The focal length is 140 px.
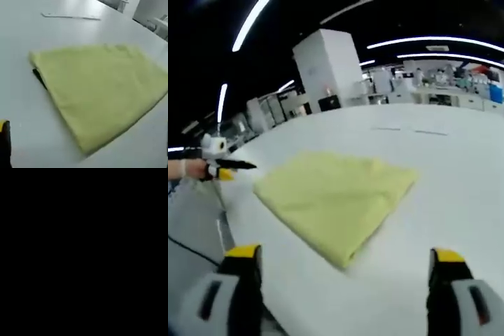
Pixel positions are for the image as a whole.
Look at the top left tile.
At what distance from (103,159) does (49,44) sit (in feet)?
0.914

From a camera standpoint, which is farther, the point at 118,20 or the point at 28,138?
the point at 118,20

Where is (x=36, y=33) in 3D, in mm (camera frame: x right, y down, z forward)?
(-133, -135, 340)

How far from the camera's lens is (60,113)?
192 mm

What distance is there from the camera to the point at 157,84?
0.319 meters

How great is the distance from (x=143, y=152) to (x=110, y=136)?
0.206ft

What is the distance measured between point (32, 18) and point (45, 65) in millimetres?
264

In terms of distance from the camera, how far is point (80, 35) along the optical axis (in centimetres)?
40.3

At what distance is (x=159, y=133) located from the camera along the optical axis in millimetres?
209

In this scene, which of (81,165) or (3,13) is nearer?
(81,165)

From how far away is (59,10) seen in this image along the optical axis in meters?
0.551

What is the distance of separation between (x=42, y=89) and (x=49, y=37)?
18.7cm

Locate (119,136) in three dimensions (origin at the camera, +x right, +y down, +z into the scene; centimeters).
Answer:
(5.3, 8.1, 19.0)

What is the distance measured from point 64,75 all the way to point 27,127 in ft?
0.392

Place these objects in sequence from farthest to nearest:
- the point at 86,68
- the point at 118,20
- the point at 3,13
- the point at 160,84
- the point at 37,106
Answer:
the point at 118,20 > the point at 3,13 > the point at 160,84 > the point at 86,68 > the point at 37,106

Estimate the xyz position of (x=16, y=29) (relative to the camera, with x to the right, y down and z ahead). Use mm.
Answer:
(-193, -149, 330)

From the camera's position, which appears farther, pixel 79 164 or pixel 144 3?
pixel 144 3

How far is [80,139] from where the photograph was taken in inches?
6.57

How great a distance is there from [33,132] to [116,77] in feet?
0.672

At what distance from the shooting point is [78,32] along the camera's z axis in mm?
418

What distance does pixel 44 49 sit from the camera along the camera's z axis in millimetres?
296

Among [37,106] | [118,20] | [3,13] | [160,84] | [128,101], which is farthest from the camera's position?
[118,20]

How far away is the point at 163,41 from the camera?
28.46 inches
